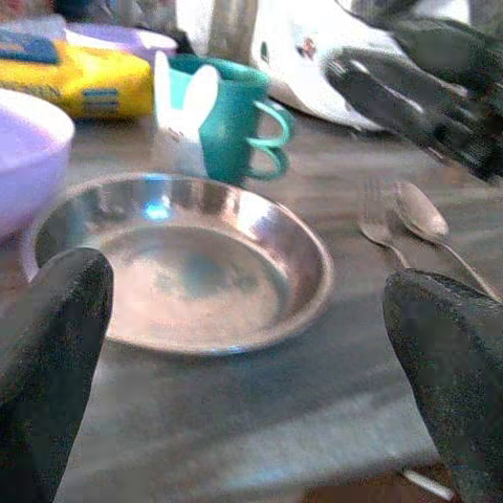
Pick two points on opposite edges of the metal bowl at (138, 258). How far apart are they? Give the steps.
Physical size ≈ 15.0 cm
Endpoints: (22, 244), (331, 283)
Size in pixels = √((331 - 22)² + (283 - 244)²) = 311 px
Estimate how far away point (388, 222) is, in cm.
33.6
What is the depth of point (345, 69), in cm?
20.5
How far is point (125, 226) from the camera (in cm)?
25.9
